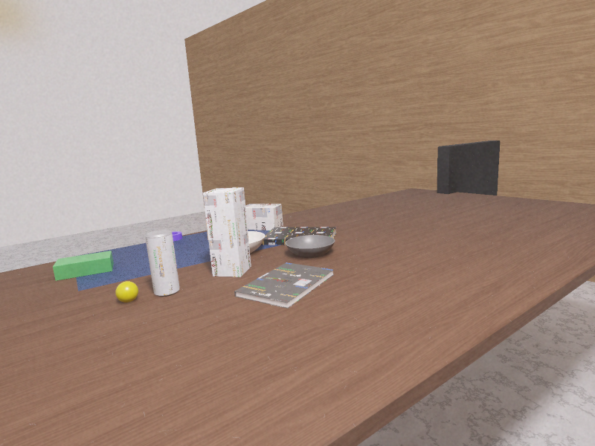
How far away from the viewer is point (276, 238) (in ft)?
3.716

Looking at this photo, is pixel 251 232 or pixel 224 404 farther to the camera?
pixel 251 232

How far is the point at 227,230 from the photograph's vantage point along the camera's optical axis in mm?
871

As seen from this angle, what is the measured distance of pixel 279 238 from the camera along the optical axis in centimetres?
113.0

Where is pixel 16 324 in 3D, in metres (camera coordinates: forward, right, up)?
(0.720, -0.527, -0.191)

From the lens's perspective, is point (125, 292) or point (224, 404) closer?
point (224, 404)

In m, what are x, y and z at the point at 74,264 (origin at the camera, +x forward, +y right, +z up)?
(0.954, -0.554, -0.103)

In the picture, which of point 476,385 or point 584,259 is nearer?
point 584,259

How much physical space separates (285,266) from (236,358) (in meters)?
0.364

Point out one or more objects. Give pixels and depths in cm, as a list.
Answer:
- box [83,265]: 96.2 cm
- can [162,262]: 78.7 cm
- book [286,233]: 118.3 cm
- bowl [310,244]: 107.2 cm

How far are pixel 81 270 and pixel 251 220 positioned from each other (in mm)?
547

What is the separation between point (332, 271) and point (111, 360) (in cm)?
47.2

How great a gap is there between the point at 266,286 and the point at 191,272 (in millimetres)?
249

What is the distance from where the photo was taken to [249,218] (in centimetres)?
133.3

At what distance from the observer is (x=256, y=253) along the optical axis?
1.070 metres

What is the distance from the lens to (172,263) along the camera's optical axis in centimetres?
80.3

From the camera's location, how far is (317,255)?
3.217 ft

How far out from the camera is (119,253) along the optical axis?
1148 mm
